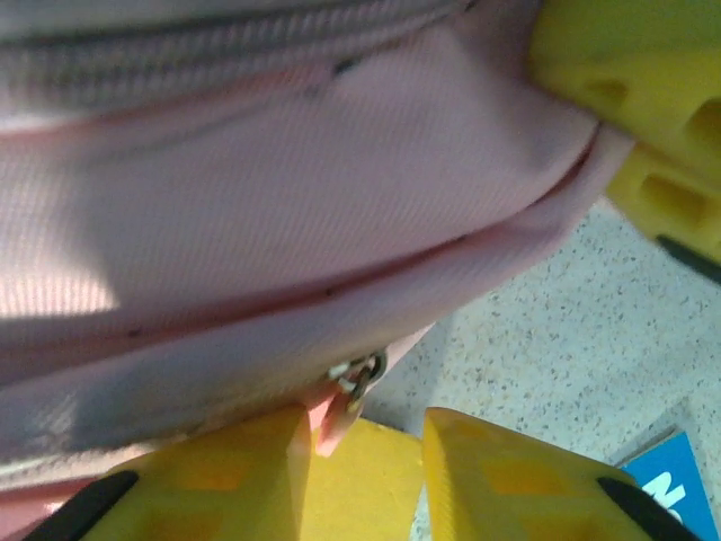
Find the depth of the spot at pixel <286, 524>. Approximately 2.8 in.
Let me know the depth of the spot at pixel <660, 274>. It's 9.6 in away.
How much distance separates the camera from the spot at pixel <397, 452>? 6.5 in.
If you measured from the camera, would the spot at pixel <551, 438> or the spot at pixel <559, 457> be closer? The spot at pixel <559, 457> is nearer the lens.
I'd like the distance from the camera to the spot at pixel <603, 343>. 8.8 in, roughly.
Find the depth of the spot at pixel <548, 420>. Somewhere near 8.1 in.
